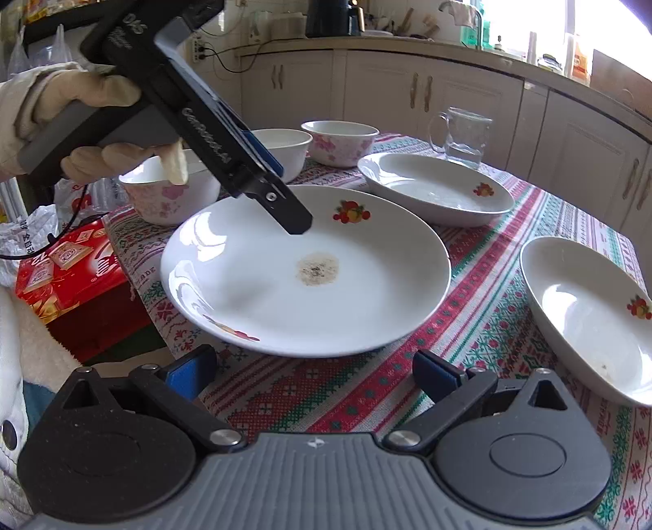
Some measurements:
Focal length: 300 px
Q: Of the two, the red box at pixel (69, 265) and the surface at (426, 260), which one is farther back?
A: red box at pixel (69, 265)
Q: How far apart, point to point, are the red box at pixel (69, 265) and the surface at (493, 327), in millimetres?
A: 631
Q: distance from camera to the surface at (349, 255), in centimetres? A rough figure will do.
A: 23
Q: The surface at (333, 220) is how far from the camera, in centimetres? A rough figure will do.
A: 26
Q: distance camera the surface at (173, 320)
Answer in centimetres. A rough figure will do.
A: 18
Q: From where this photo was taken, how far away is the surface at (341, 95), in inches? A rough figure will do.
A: 46
